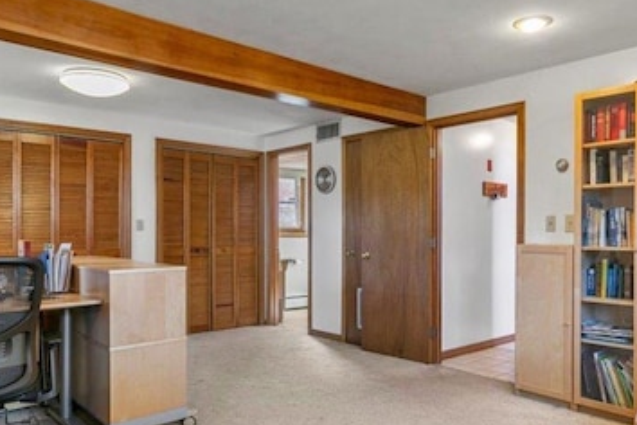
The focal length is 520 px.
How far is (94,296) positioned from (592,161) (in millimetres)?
3121

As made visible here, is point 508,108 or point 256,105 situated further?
point 256,105

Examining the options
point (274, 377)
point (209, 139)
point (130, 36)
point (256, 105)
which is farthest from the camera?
point (209, 139)

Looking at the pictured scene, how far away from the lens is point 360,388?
366cm

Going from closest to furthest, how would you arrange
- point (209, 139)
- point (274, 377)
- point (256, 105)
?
point (274, 377) < point (256, 105) < point (209, 139)

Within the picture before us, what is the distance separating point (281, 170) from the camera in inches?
308

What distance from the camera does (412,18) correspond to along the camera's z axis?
283 centimetres

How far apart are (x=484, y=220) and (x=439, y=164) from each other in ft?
2.79

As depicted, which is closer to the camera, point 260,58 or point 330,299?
point 260,58

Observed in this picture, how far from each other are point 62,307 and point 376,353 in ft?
9.37

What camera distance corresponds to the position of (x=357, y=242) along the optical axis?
5063mm

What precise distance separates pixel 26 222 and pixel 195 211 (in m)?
1.64

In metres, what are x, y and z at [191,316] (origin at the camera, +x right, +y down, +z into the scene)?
(-1.37, 1.14, 5.65)

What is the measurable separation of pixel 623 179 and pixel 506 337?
2.49 m

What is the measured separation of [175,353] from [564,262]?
2477 millimetres

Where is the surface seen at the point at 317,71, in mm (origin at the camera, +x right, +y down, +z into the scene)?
(0, -970, 3659)

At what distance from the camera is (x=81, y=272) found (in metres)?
3.12

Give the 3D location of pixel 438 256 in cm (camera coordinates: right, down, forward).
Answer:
(102, 38, 437)

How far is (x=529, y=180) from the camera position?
12.0ft

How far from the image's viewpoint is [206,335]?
556 centimetres

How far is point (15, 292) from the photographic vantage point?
2.22 meters

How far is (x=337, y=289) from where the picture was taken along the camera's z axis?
17.5 feet
